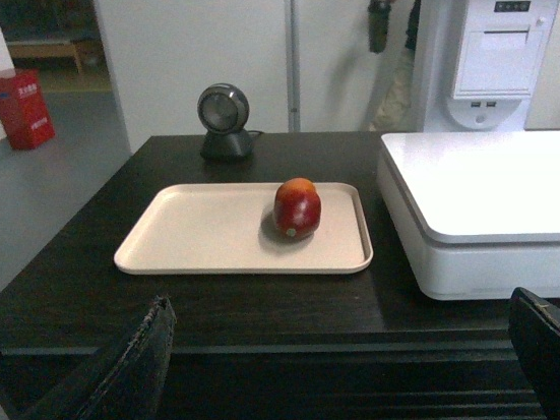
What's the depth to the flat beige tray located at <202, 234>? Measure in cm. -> 54.3
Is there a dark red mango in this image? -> yes
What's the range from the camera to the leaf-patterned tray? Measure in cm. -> not found
